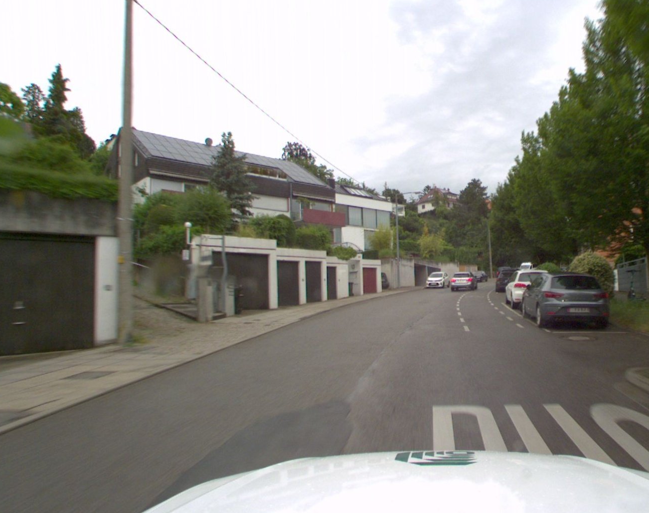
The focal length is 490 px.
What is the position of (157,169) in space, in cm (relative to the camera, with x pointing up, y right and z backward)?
(597, -1110, -3743)

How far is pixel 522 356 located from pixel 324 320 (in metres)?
8.17

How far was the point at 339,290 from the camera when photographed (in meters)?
32.0

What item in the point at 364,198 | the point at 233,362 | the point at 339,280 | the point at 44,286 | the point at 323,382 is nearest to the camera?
the point at 323,382

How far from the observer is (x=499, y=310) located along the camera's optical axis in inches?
662

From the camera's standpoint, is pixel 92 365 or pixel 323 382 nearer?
pixel 323 382

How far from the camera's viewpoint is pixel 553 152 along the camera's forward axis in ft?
39.7

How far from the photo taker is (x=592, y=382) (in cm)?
578

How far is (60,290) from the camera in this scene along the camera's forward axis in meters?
11.2

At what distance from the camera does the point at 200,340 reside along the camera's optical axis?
38.8 ft

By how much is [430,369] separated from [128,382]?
166 inches

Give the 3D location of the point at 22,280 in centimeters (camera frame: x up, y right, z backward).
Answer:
(-48, -567, -1097)

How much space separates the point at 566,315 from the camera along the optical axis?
10.8 metres

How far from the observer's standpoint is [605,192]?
11.4 meters

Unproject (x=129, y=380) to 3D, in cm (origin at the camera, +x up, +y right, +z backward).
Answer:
(-171, -258, -744)

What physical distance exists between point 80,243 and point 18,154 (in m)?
5.53

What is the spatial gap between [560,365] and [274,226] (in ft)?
64.8

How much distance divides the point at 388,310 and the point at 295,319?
435cm

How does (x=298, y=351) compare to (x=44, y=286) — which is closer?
(x=298, y=351)

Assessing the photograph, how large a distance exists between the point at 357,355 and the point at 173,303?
1143 centimetres

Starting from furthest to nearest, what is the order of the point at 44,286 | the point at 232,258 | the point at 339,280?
1. the point at 339,280
2. the point at 232,258
3. the point at 44,286

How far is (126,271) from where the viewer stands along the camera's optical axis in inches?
448

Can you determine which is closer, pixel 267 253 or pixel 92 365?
pixel 92 365
